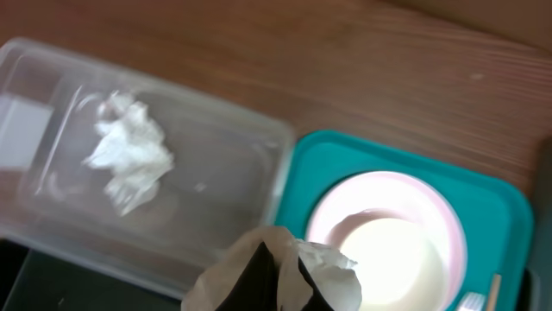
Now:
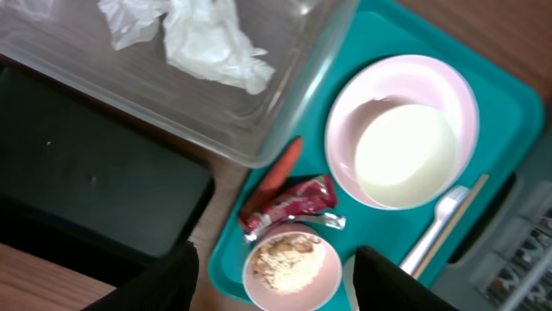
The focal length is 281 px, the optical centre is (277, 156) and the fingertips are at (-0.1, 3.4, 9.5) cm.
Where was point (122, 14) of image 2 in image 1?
[125, 189]
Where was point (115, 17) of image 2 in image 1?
[118, 194]
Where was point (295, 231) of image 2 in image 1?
out of view
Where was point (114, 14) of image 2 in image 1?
[117, 192]
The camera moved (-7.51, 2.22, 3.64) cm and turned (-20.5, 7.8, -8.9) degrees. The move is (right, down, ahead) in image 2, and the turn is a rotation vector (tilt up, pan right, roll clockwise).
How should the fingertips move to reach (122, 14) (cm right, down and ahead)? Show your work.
Match in image 1: (125, 189)
Lens distortion: small
Corrected for the turn = (125, 189) rotated by (20.5, -7.8, 8.9) degrees = (68, 55)
Shift in x = 68 - 122 = -54 px
Pixels from centre = 68 - 277 = -209 px
Depth = (focal length * move right - pixels from centre * move ahead) / shift = (281 * (-7.51) - (-209) * 3.64) / (-54) = (-2110.31 - (-760.76)) / (-54) = -1349.55 / (-54) = 25.0 cm
Right of the camera ≈ -13.9 cm
Down from the camera ≈ -12.8 cm
Offset = (right, down, depth) - fingertips = (-13.9, -12.8, 25.0) - (-0.1, 3.4, 9.5) = (-13.8, -16.2, 15.5) cm
If I closed now, would that point be between the fingertips? no
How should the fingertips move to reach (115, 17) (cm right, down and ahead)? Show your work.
Match in image 1: (118, 194)
Lens distortion: small
Corrected for the turn = (118, 194) rotated by (20.5, -7.8, 8.9) degrees = (60, 59)
Shift in x = 60 - 115 = -55 px
Pixels from centre = 60 - 277 = -217 px
Depth = (focal length * move right - pixels from centre * move ahead) / shift = (281 * (-7.51) - (-217) * 3.64) / (-55) = (-2110.31 - (-789.88)) / (-55) = -1320.43 / (-55) = 24.0 cm
Right of the camera ≈ -14.1 cm
Down from the camera ≈ -12.0 cm
Offset = (right, down, depth) - fingertips = (-14.1, -12.0, 24.0) - (-0.1, 3.4, 9.5) = (-14.0, -15.4, 14.5) cm
If I closed now, would that point be between the fingertips? no
